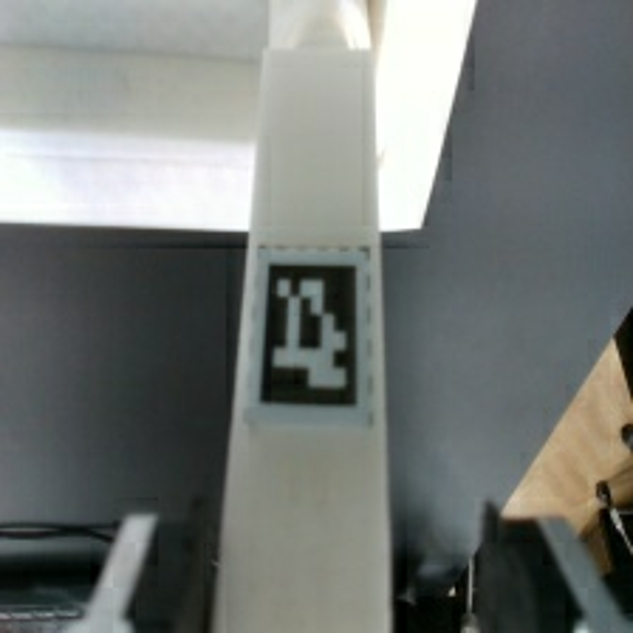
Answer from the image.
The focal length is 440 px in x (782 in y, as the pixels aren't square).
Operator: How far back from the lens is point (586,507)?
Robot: Maybe 87.1 inches.
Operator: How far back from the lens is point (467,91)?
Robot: Maybe 7.5 inches.
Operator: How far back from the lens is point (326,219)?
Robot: Maybe 3.6 inches.
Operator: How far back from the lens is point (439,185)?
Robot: Maybe 8.5 inches.
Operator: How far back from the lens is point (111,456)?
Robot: Maybe 13.2 inches.
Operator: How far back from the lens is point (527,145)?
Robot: Maybe 8.1 inches.
